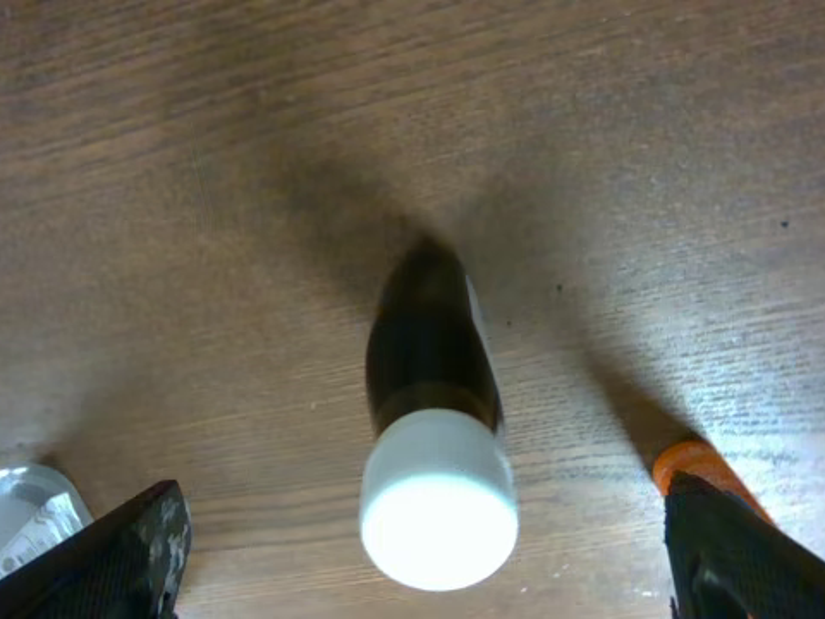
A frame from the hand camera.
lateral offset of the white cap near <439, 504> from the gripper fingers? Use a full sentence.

I need to move sideways to line up with the white cap near <439, 504>, and the move is 0.6 centimetres to the right.

